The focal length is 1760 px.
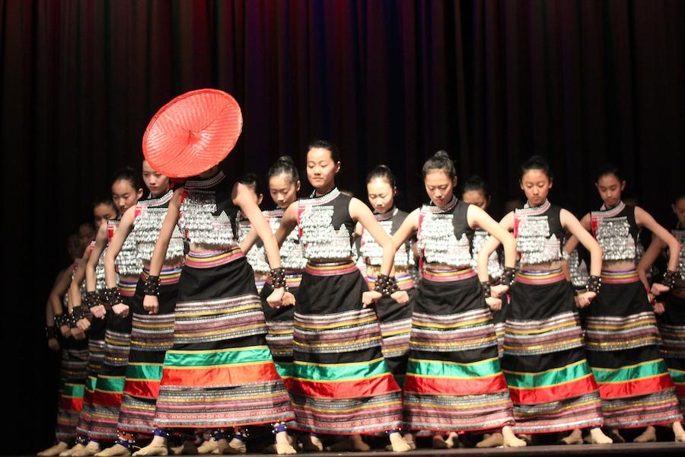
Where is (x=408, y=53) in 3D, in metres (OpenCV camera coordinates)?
(0.56, -1.49, 15.07)

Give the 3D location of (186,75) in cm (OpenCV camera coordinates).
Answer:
(-133, -130, 1508)

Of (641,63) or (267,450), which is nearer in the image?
(267,450)

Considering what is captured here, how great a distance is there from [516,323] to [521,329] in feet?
0.31

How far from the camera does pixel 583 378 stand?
423 inches

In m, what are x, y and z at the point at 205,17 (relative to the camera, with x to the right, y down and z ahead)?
(-1.18, -1.82, 15.18)

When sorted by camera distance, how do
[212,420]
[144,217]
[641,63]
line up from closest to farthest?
[212,420] → [144,217] → [641,63]

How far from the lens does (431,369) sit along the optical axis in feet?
34.4

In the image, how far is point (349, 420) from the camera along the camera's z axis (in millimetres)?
9914

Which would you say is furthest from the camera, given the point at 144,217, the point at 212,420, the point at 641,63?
the point at 641,63

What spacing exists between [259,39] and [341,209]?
524 cm

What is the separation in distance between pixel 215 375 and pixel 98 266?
335 cm

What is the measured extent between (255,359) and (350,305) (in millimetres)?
819

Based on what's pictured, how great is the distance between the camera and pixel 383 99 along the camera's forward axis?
15016mm

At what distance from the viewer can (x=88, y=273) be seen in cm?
1167

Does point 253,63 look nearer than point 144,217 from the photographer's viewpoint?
No

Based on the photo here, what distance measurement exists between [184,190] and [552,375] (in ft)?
8.86

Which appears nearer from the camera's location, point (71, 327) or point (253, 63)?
point (71, 327)

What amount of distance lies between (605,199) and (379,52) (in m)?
3.46

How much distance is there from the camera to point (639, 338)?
1170 centimetres

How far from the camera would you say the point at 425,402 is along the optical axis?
10.5m

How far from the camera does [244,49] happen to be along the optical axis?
1521 cm

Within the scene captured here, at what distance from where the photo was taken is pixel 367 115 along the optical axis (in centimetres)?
1509
